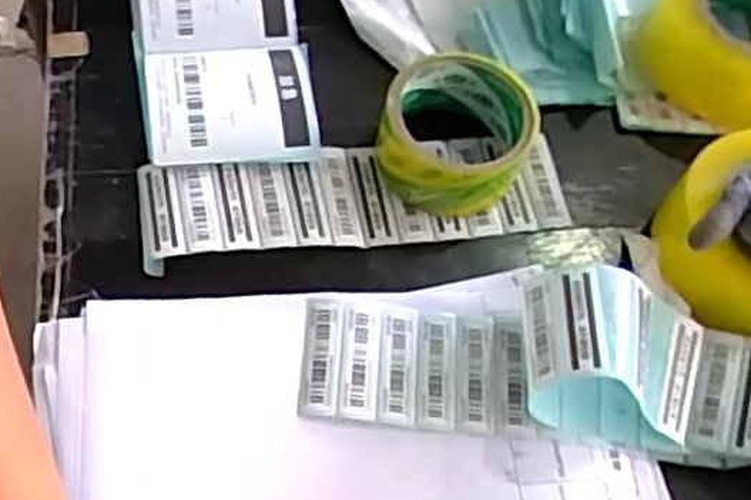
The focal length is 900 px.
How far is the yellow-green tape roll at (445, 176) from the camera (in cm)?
54.8
